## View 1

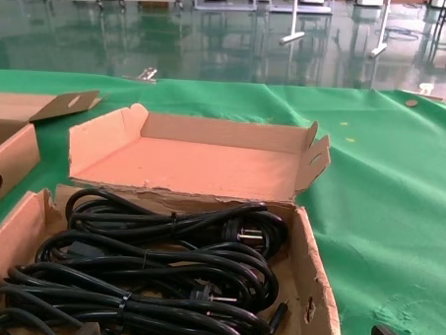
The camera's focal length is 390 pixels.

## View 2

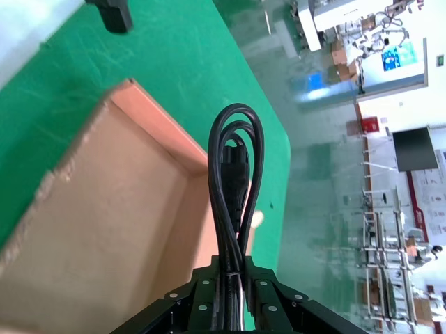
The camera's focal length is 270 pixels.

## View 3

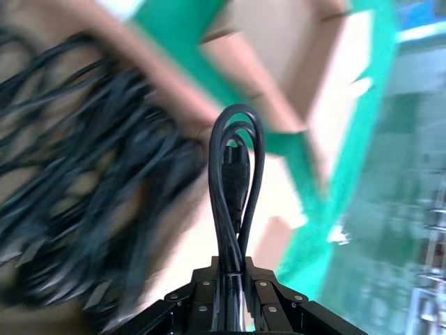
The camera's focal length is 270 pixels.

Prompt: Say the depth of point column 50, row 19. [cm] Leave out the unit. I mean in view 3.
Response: 21.5

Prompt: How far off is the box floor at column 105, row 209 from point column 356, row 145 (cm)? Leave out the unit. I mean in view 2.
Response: 626.9

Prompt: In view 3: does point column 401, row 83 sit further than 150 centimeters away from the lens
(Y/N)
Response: Y.

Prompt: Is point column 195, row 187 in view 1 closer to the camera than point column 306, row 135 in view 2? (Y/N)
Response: Y.

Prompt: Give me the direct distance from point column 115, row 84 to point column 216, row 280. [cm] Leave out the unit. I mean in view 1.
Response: 53.6

